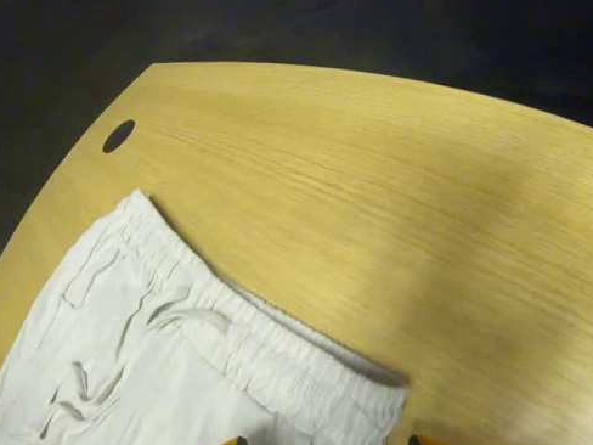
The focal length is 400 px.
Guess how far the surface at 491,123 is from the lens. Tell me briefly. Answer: From the viewpoint of this photo, the surface at 491,123 is 220 mm away.
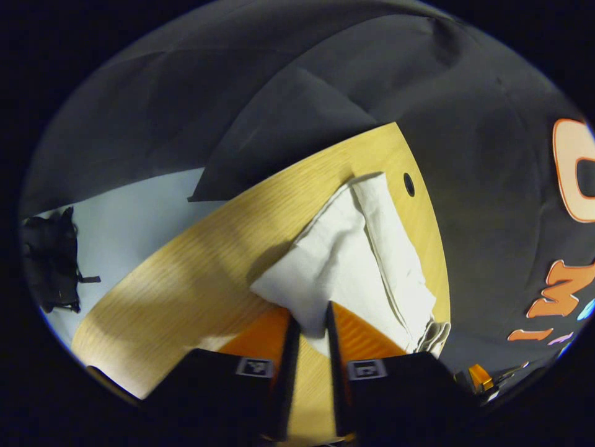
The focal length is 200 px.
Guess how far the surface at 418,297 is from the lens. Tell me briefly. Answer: From the viewpoint of this photo, the surface at 418,297 is 286 mm away.
